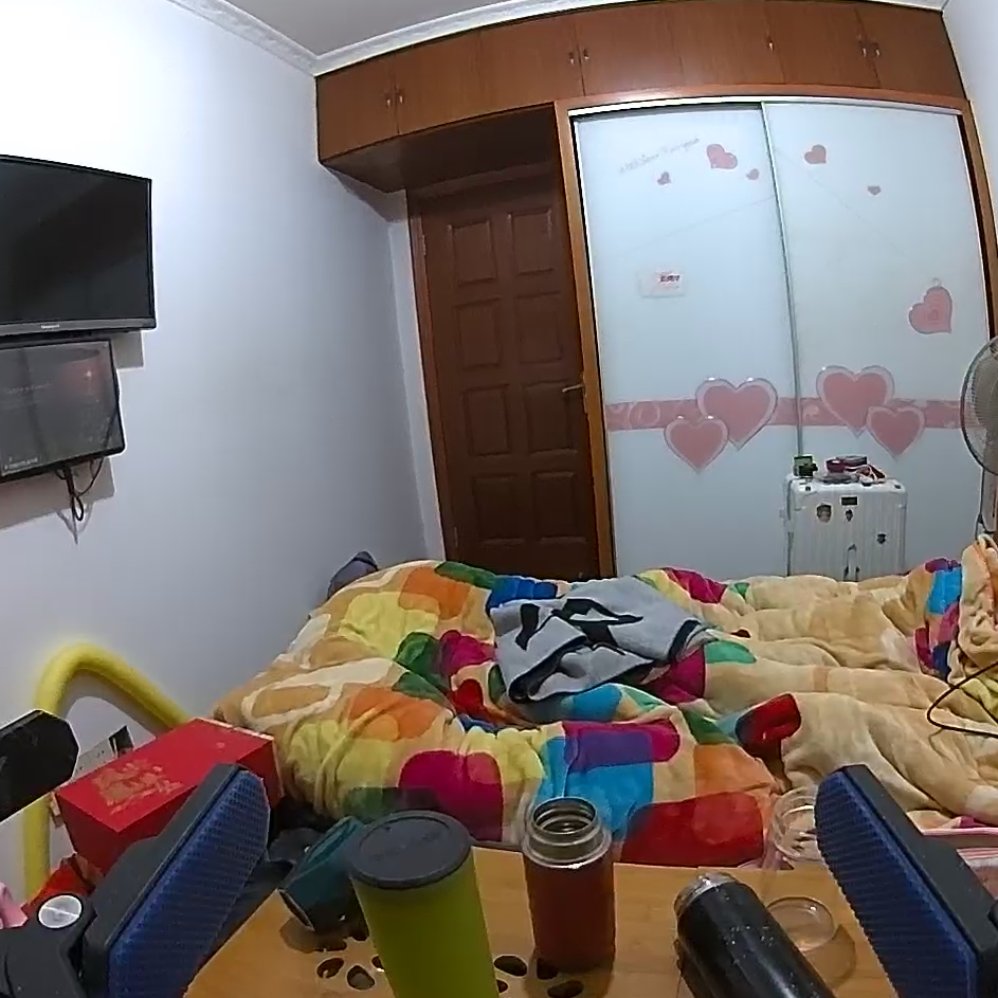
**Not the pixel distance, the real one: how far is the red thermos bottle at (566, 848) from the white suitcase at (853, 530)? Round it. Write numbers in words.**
one hundred sixty-seven centimetres

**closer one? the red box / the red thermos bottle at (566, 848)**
the red thermos bottle

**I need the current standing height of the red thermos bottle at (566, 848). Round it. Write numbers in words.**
thirteen centimetres

